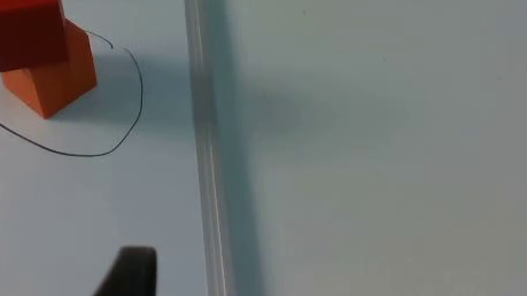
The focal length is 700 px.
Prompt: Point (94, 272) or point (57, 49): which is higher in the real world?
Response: point (57, 49)

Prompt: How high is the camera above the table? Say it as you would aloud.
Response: thirty-seven centimetres

